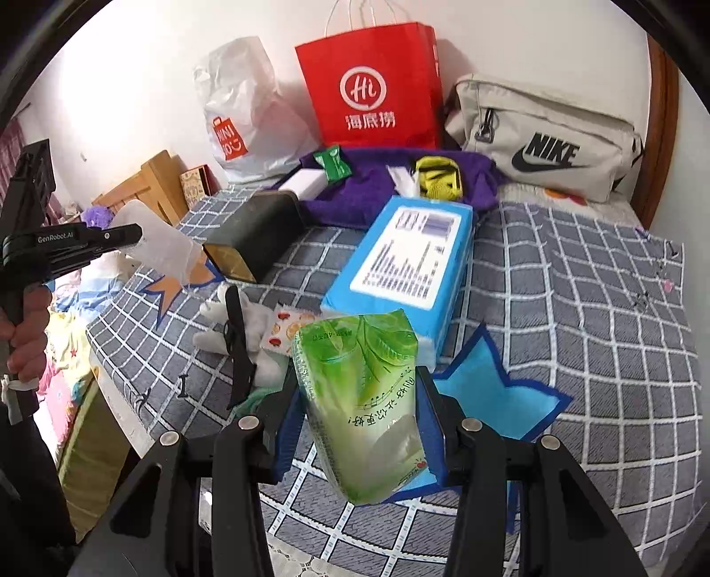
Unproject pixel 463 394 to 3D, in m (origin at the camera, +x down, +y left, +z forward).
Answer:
(0.070, -0.077, 0.189)

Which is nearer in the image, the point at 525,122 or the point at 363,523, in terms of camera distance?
the point at 363,523

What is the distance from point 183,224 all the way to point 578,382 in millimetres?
696

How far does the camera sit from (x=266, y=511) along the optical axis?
152 millimetres

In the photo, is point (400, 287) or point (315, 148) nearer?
point (400, 287)

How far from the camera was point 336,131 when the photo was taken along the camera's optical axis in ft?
1.502

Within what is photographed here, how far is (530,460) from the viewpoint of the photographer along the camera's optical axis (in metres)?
0.061

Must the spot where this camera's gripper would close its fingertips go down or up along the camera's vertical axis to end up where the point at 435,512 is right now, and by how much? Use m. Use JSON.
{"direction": "down", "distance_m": 0.103}

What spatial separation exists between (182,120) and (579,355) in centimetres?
114.3

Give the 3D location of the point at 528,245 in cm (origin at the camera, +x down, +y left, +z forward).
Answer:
(-6.5, -19.1, 26.6)

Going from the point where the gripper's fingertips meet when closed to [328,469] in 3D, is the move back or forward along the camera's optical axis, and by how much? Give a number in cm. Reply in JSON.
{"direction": "back", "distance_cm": 3.5}

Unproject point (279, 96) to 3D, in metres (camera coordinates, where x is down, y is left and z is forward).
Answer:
(-0.428, 0.170, 0.430)

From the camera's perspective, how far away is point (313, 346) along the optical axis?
0.110 m

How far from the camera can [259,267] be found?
0.312m

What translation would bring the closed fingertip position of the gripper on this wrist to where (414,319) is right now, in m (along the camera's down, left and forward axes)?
(-0.025, -0.034, 0.050)

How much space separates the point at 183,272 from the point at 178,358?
108 mm

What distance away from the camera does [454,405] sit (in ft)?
0.290

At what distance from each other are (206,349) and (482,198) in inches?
14.41

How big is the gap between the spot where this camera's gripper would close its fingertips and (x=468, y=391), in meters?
0.106

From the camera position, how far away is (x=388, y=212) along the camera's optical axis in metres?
0.261

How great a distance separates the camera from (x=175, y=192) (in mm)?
818

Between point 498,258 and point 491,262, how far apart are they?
0.046ft

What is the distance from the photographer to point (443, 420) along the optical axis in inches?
3.12

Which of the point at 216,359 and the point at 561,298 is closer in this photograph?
the point at 561,298

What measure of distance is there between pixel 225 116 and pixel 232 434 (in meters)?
0.560

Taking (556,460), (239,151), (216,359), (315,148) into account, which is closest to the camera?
(556,460)

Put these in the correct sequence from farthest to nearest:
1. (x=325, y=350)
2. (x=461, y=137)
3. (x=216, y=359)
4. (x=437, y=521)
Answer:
(x=461, y=137), (x=216, y=359), (x=437, y=521), (x=325, y=350)
